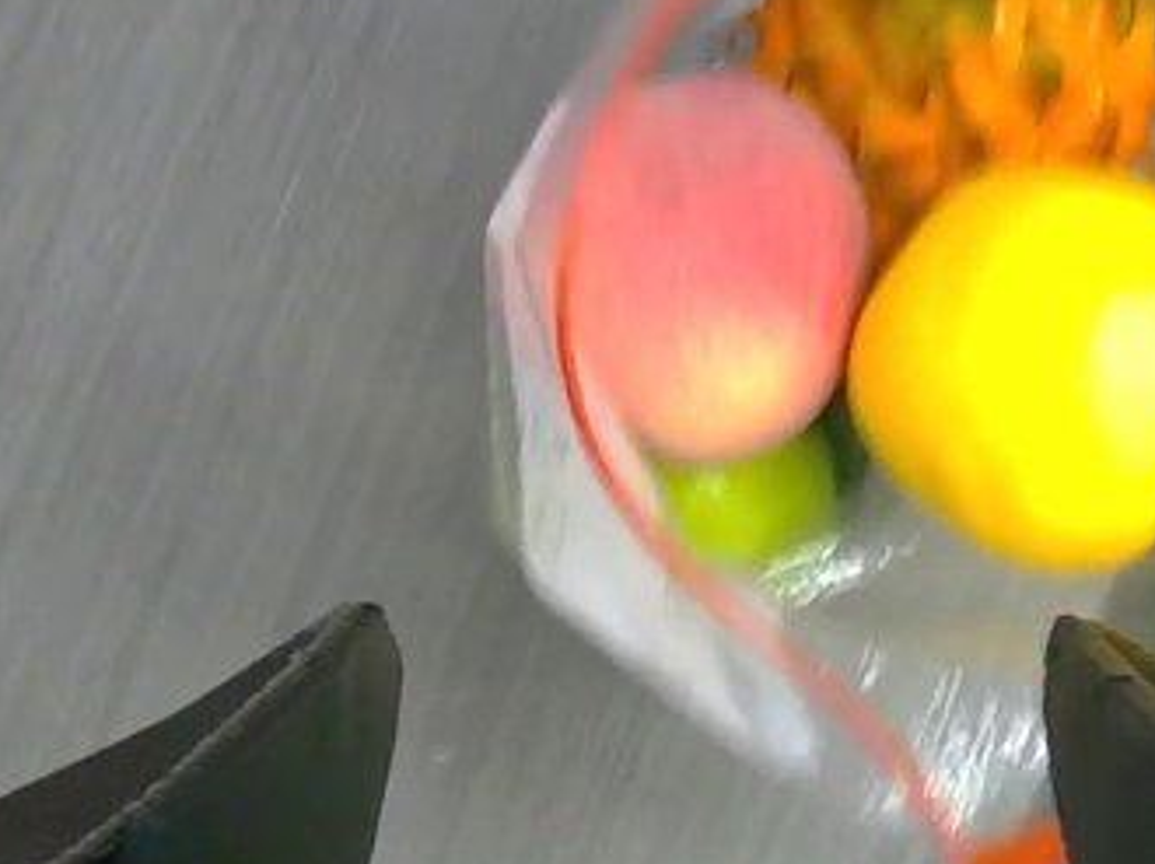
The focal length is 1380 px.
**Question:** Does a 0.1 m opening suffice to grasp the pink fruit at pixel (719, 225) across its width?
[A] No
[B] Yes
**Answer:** B

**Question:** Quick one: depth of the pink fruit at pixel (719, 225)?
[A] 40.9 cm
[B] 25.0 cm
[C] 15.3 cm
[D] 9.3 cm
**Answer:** B

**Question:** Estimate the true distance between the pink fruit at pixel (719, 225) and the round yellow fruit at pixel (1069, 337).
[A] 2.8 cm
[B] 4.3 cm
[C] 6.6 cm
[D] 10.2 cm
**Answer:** C

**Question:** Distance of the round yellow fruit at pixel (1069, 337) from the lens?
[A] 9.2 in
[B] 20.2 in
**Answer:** A

